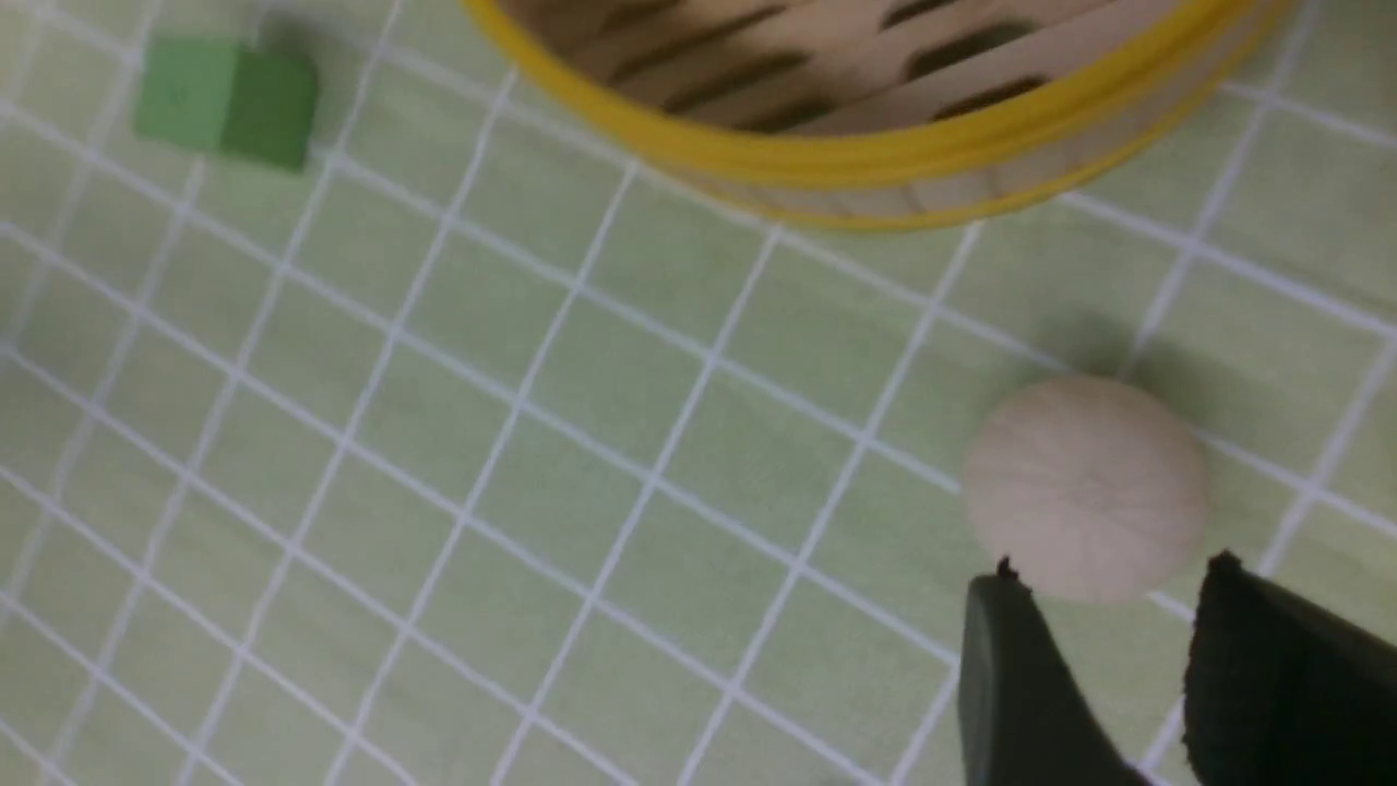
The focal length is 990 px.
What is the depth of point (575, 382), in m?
0.293
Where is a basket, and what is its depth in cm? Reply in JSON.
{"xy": [851, 112], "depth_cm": 23.8}
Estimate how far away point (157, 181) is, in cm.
34.8
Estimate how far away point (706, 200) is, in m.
0.283
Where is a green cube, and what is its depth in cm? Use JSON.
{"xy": [225, 105], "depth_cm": 29.6}
